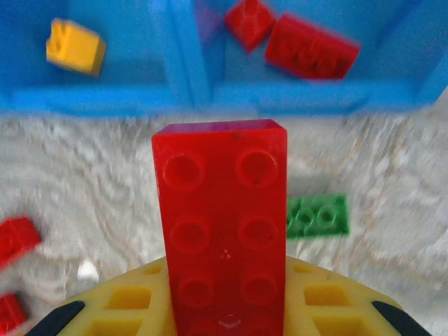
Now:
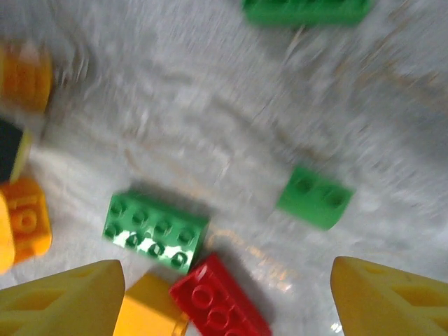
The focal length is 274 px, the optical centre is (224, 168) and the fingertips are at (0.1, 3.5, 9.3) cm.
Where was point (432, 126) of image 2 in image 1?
[409, 291]
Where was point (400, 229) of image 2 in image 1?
out of view
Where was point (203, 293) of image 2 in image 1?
out of view
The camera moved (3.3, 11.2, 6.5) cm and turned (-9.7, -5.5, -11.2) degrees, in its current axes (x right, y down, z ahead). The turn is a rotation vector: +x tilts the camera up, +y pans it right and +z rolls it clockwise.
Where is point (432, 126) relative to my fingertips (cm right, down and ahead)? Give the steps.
Same point in image 1: (409, 291)
Lens distortion: small
Without the rotation = (409, 291) rotated by (9.7, 5.5, 11.2) degrees = (411, 280)
Disparity in y = 280 - 126 = 154 px
Pixels from centre = 280 - 168 = 112 px
Depth = (focal length · move down - pixels from centre · move ahead) / disparity = (274 · 11.2 - 112 · 6.5) / 154 = (3068.8 - 728) / 154 = 2340.8 / 154 = 15.2 cm
Right of the camera = (x - centre x) · depth / focal length = (432 - 224) · 15.2 / 274 = 11.5 cm
Down from the camera = (y - centre y) · depth / focal length = (126 - 168) · 15.2 / 274 = -2.3 cm
Offset = (right, down, depth) - fingertips = (11.5, -2.3, 15.2) - (0.1, 3.5, 9.3) = (11.4, -5.8, 5.9) cm
If I closed now, would that point be between the fingertips? no
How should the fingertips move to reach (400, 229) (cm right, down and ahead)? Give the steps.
Same point in image 1: out of view, so can't triangulate
Depth ≈ 15.8 cm
Right of the camera = (x - centre x) · depth / focal length = (400 - 224) · 15.8 / 274 = 10.1 cm
Down from the camera = (y - centre y) · depth / focal length = (229 - 168) · 15.8 / 274 = 3.5 cm
Offset = (right, down, depth) - fingertips = (10.1, 3.5, 15.8) - (0.1, 3.5, 9.3) = (10.0, 0.0, 6.5) cm
If I closed now, would that point be between the fingertips? no
